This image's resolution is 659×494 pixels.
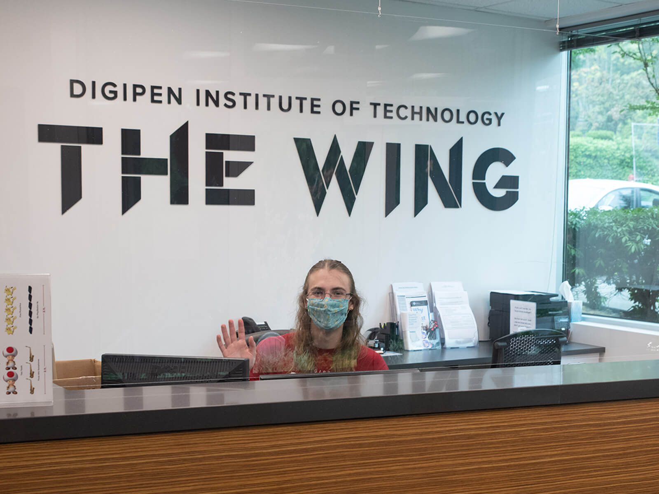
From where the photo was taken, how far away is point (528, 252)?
339 centimetres

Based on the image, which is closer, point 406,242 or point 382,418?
point 382,418

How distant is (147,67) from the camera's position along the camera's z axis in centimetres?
280

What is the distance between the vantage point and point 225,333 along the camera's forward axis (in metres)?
2.75

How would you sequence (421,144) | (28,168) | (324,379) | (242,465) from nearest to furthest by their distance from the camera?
1. (242,465)
2. (324,379)
3. (28,168)
4. (421,144)

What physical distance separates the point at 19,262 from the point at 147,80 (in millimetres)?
944

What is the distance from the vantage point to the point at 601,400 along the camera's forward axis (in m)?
1.80

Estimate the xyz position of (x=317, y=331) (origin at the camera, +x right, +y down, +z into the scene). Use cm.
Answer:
(-4, 32, 245)

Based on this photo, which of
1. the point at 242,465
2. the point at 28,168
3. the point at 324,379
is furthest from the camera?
the point at 28,168

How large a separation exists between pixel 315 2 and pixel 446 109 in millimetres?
829

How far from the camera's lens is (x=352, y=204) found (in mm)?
3010

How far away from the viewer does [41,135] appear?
8.75 ft

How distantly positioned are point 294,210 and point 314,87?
578mm

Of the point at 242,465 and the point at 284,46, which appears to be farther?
the point at 284,46

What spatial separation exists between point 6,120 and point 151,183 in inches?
24.2

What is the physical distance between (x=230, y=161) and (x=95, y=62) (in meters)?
0.70

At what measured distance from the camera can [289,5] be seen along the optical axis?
2.92m

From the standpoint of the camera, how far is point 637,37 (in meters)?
3.55

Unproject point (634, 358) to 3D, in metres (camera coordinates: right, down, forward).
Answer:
(1.11, 0.40, 2.32)

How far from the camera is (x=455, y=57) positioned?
323 cm

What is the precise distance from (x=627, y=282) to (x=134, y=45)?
2761mm

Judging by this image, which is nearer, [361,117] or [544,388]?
[544,388]

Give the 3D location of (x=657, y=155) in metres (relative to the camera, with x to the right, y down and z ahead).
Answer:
(1.86, -0.52, 3.62)
